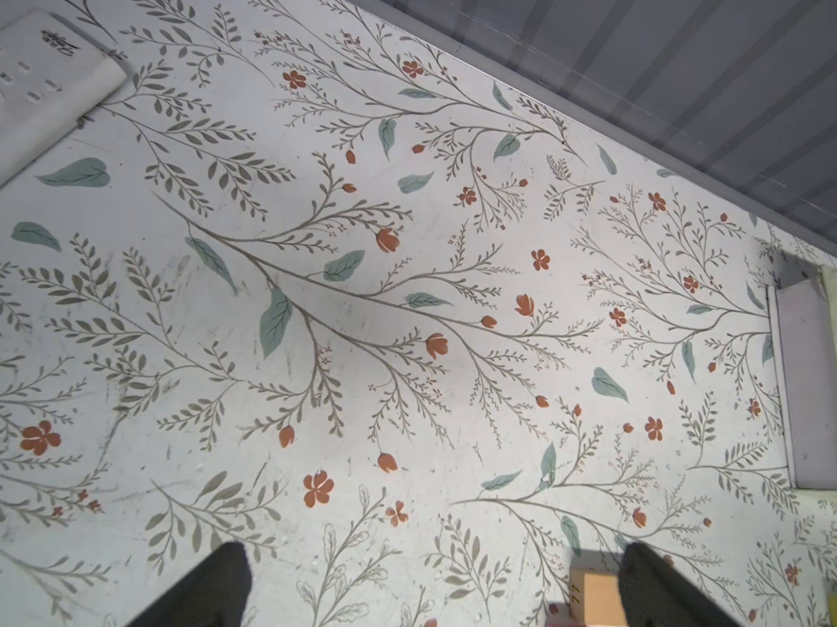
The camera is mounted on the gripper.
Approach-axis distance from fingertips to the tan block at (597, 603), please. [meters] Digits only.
0.073
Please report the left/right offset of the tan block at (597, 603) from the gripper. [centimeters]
9.4 to the right
